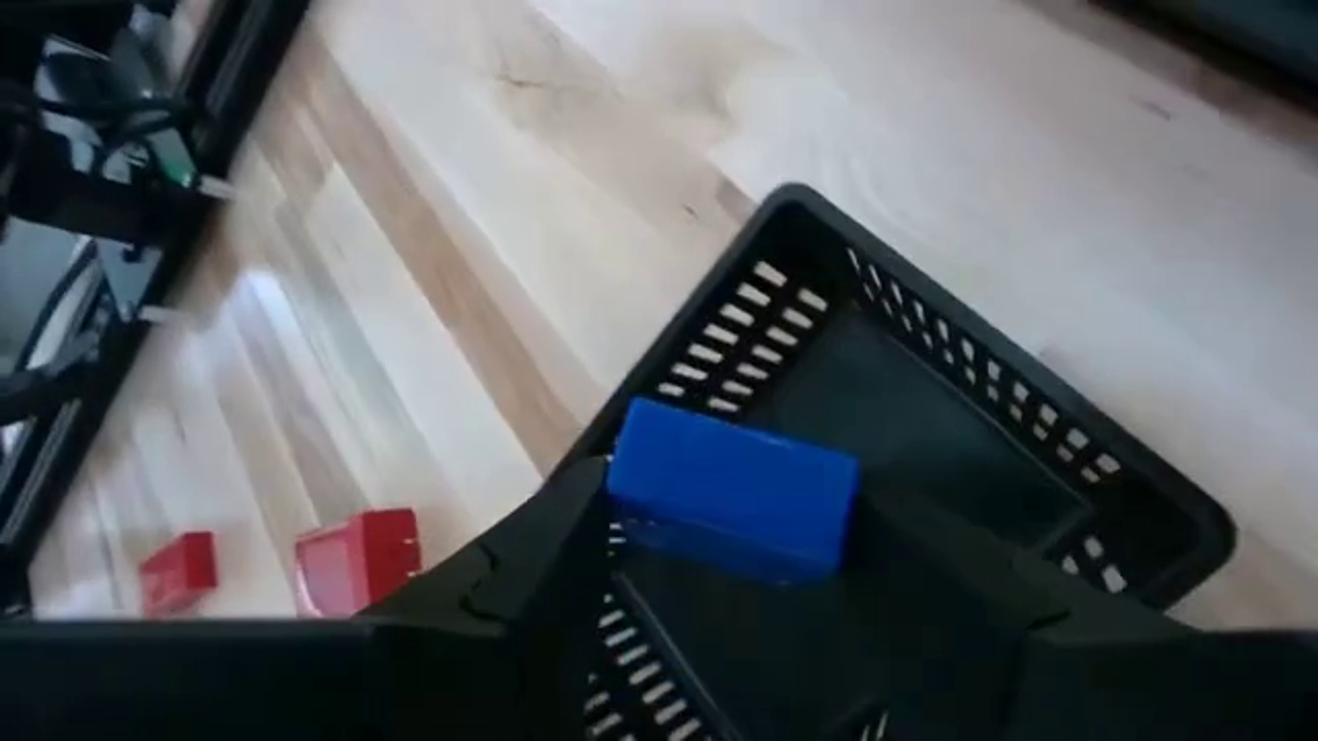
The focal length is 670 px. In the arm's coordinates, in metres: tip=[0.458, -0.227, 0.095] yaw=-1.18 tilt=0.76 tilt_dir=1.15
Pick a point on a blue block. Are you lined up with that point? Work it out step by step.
Blue block: pixel (734, 488)
Where the gripper would land if it went straight down: (725, 488)
Gap right in the picture ≈ 0.010 m
Gap up in the picture ≈ 0.000 m
Picture right, in the arm's axes = (cos(yaw), sin(yaw)) = (cos(-1.18), sin(-1.18)) = (0.381, -0.925)
Picture up, in the arm's axes = (-sin(yaw), cos(yaw)) = (0.925, 0.381)
Move = gap right × picture right + gap up × picture up = 0.010 × (0.381, -0.925) + 0.000 × (0.925, 0.381) = (0.004, -0.009) m
New position = tip + move = (0.458, -0.227) + (0.004, -0.009) = (0.462, -0.236) m
Length of the move = √(0.004² + (-0.009)²) = 0.010 m
Lined up (within 0.02 m)? 0.010 < 0.02, so yes
